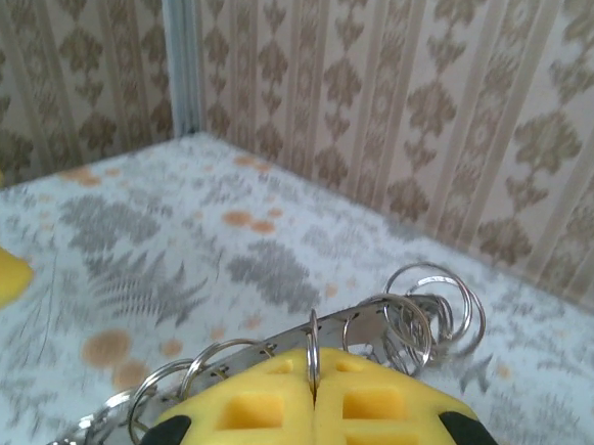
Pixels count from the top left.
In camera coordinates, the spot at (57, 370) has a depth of 34.2 centimeters.
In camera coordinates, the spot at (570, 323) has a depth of 42.6 centimeters.
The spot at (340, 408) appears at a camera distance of 6.6 centimeters.
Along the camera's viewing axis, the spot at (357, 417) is 7.2 centimeters out.
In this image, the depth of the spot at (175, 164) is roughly 67.7 centimeters.
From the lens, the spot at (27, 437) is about 29.7 centimeters away.
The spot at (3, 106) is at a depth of 60.3 centimeters.
